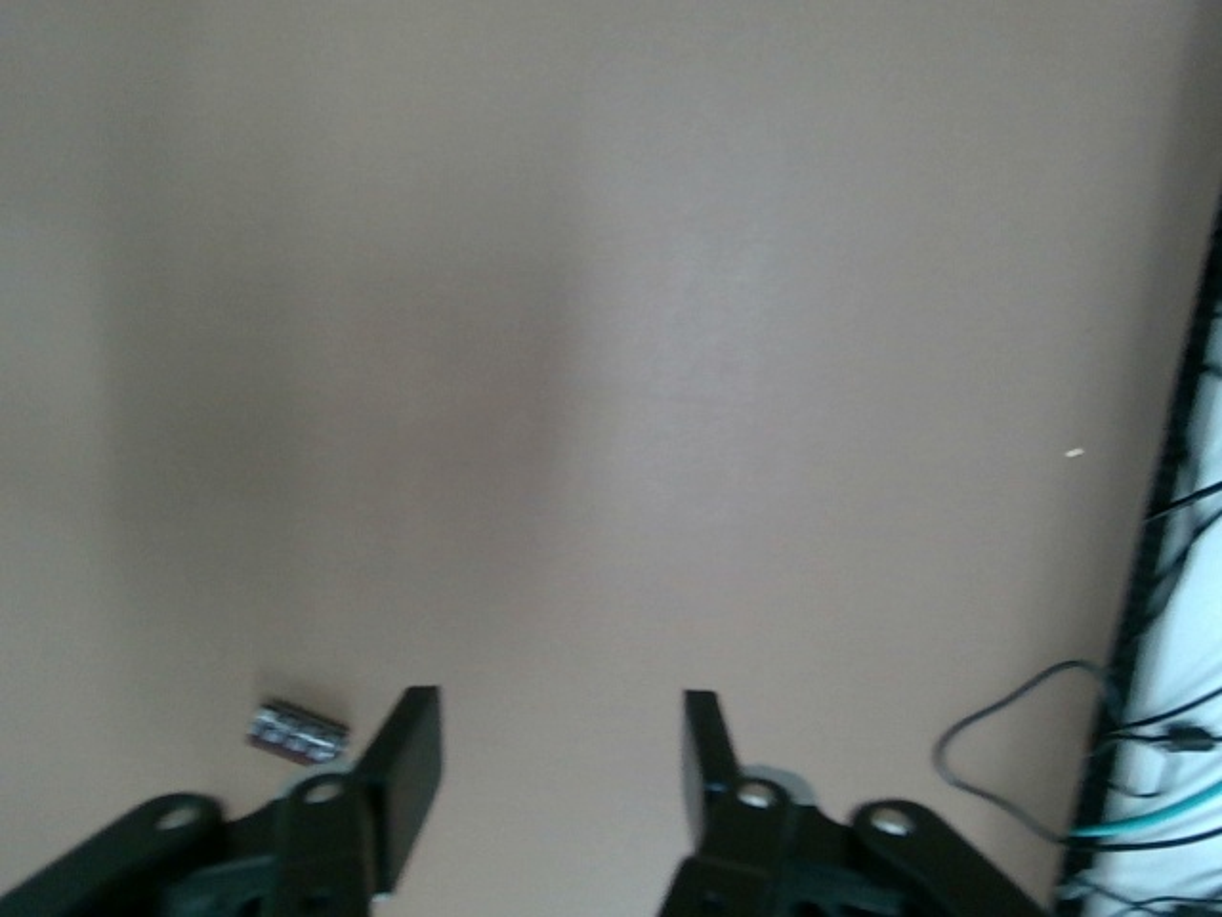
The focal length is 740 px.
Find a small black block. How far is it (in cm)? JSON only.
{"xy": [300, 726], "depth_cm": 50.4}
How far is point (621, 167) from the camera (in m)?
0.461
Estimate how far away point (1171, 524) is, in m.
0.502
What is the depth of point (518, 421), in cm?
48.7
